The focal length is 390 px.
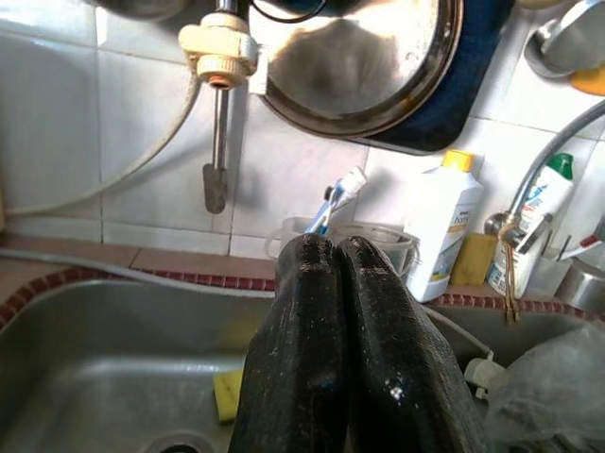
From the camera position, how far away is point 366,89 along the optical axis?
45.9 cm

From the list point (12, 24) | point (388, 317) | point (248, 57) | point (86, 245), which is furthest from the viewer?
point (86, 245)

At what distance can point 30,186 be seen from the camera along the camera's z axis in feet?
1.722

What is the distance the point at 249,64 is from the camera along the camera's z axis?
1.070 feet

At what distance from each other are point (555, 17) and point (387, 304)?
2.075 ft

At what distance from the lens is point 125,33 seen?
47.4 cm

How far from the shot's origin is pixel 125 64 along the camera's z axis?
487 mm

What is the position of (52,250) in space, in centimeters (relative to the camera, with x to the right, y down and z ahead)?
(-35.5, 3.5, 52.6)

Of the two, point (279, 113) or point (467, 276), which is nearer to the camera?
point (279, 113)

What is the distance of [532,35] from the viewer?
519 mm

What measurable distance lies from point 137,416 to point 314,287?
1.779 feet

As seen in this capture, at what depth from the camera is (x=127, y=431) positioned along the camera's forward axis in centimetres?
47.9

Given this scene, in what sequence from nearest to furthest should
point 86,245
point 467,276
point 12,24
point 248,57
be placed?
1. point 248,57
2. point 12,24
3. point 86,245
4. point 467,276

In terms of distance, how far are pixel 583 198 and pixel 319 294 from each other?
2.570ft

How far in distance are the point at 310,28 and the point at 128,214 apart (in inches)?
14.40

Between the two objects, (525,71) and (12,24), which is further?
(525,71)

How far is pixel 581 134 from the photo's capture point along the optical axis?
628 mm

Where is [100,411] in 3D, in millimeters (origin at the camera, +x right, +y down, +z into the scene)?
(-272, 246, 497)

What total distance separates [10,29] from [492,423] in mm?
837

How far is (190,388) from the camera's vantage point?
1.800 feet

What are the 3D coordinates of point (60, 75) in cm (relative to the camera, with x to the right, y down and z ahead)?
(-31.4, -19.2, 48.1)

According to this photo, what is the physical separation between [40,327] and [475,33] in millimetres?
649

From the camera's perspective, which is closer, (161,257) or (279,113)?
(279,113)
